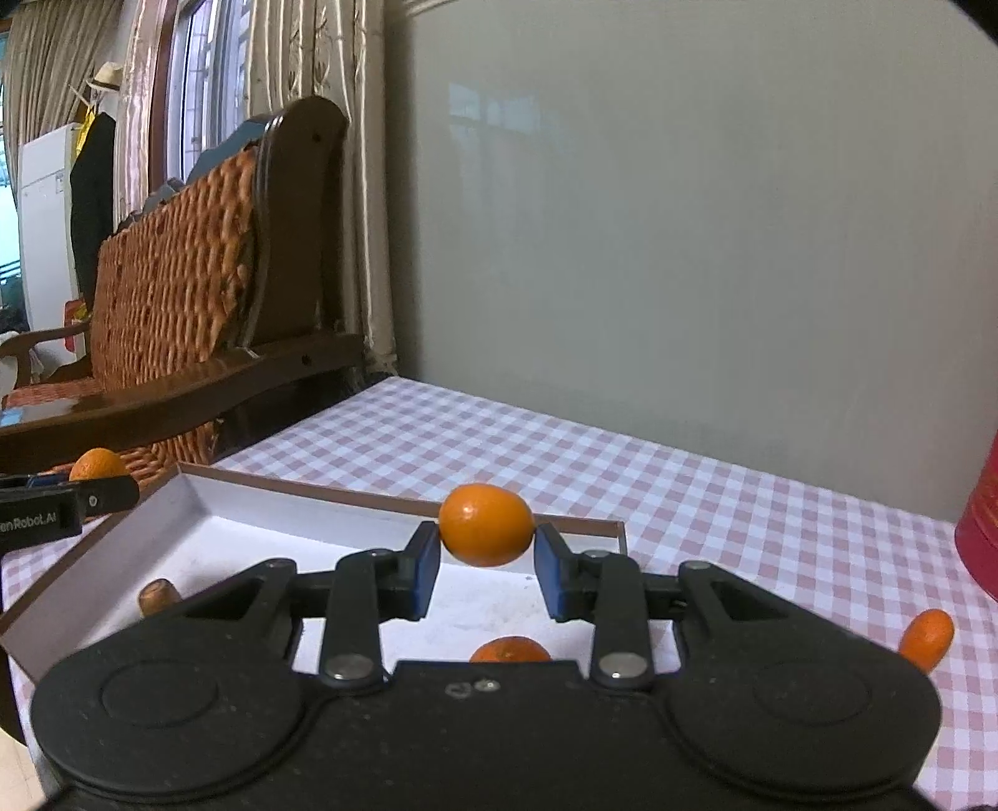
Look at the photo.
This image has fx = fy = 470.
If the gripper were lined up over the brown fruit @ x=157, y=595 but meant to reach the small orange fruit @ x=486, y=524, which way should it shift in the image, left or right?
right
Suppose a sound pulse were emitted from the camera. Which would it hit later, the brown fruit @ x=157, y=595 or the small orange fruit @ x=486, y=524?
the brown fruit
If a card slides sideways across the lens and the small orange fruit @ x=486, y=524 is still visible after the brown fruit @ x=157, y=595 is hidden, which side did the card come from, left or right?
left
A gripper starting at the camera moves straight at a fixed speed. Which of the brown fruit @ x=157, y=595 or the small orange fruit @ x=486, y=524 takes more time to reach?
the brown fruit
